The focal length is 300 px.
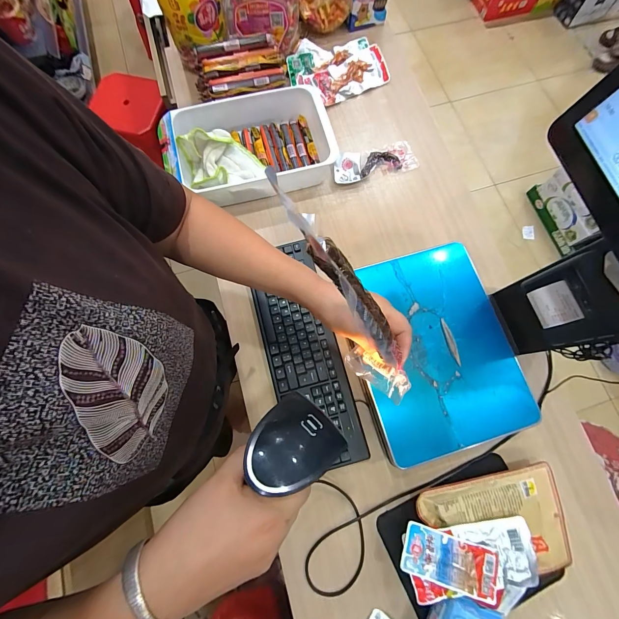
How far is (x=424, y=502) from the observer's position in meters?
0.518

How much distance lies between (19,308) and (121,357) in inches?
2.62

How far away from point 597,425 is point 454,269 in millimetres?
1469

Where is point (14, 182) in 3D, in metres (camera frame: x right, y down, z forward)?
(-0.178, -0.076, 0.183)

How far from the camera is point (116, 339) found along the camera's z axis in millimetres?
221

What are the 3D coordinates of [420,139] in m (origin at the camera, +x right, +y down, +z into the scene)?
(0.264, -0.404, 0.723)

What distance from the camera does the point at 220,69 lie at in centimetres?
66.8

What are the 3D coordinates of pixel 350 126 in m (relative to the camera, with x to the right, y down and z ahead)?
(0.099, -0.449, 0.747)

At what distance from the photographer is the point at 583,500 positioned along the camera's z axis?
1.820 ft

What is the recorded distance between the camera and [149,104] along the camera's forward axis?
1312 millimetres

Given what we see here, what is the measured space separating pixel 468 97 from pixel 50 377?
2.525m

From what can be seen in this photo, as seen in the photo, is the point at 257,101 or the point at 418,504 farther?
the point at 257,101

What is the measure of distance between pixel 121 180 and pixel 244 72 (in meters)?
0.580

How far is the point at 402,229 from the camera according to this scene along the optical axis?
67.5 centimetres

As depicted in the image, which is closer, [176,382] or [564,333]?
[176,382]

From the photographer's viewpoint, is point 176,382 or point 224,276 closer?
point 176,382

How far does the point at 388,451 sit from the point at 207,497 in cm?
33.9

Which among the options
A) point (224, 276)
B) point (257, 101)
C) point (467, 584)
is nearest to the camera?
point (224, 276)

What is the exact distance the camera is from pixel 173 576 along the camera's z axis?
0.652 feet

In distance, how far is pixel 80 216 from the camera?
21.1 centimetres

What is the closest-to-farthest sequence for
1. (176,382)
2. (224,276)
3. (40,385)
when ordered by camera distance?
(40,385) < (176,382) < (224,276)

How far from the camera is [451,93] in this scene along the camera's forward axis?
1965 millimetres

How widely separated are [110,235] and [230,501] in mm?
219
